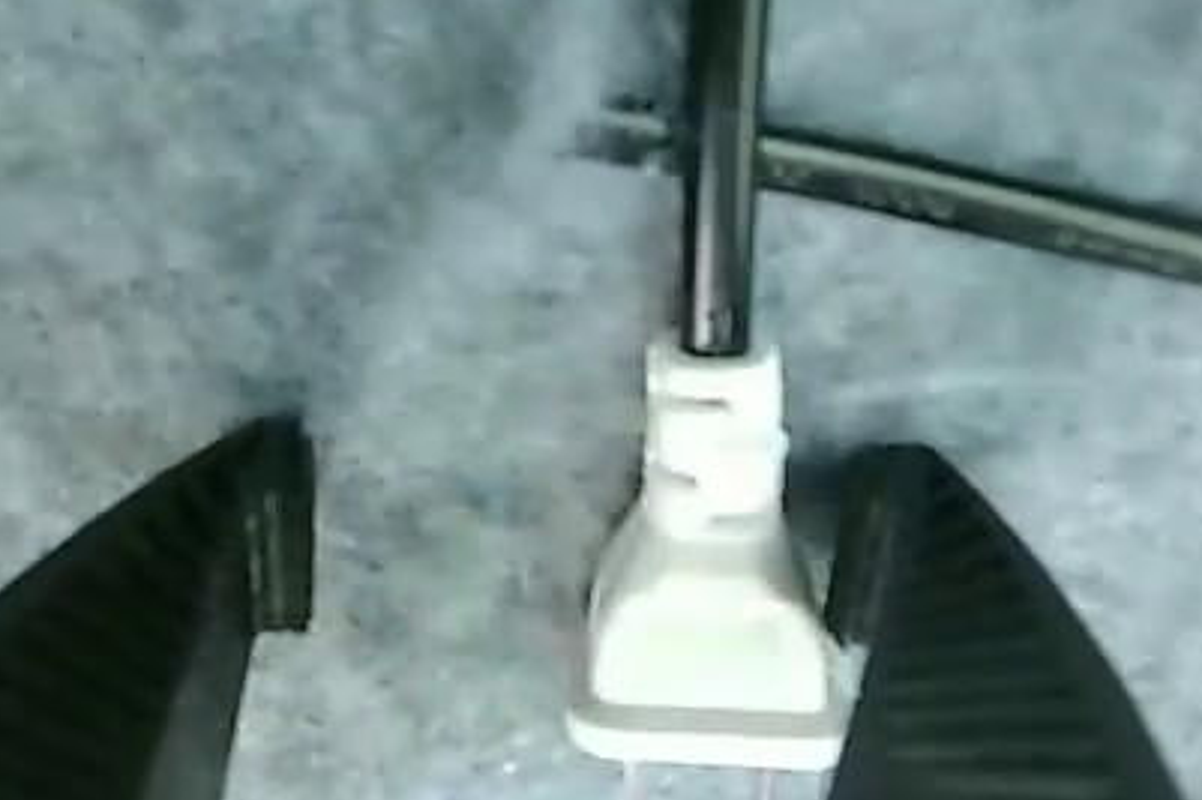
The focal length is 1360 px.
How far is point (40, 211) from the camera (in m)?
0.12
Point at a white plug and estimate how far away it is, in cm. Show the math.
Pixel: (705, 666)
Opposite edges: (701, 762), (750, 358)
Size in pixels = √((750 - 701)² + (762 - 358)²) = 407 px
Real size ≈ 3.5 cm
Depth = focal length × real size / size in pixels = 1360 × 3.5 / 407 = 11.7 cm
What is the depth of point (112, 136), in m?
0.11
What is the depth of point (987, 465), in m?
0.12
